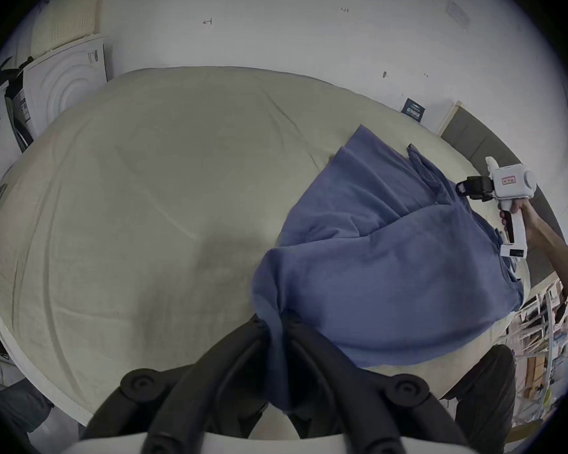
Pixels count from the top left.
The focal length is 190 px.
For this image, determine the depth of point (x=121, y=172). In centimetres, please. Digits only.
15.9
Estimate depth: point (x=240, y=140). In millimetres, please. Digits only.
228
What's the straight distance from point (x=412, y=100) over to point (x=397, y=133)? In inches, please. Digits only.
31.1
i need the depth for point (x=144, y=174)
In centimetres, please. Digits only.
16.5
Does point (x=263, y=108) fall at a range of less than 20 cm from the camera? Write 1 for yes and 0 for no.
0
